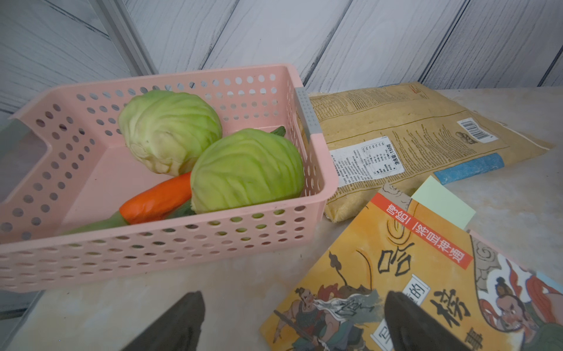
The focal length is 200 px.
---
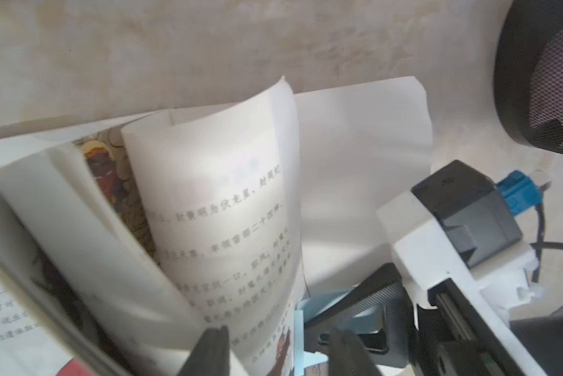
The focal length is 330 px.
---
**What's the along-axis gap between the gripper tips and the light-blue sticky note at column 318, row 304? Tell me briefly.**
8.8 cm in the pointing direction.

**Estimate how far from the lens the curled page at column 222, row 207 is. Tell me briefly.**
Approximately 14.3 cm.

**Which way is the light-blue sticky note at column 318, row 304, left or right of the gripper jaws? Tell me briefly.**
Pretty sure it's right.

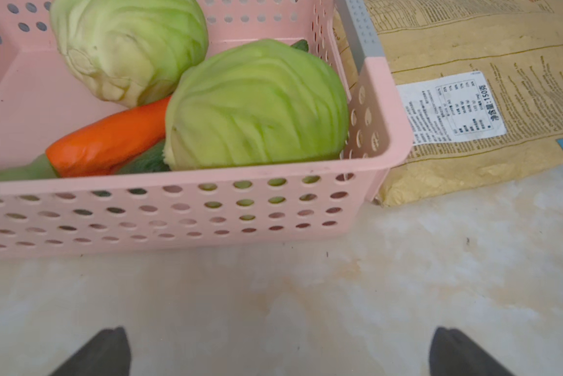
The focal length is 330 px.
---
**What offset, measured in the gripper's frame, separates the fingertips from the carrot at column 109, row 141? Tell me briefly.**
9.0 cm left, 0.4 cm up and 10.9 cm forward, gripper frame.

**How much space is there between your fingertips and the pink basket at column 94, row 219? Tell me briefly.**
I estimate 9.3 cm.

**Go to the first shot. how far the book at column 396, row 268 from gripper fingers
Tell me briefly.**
10.9 cm away.

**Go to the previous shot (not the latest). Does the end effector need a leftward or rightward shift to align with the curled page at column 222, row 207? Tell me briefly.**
I'm going with left.

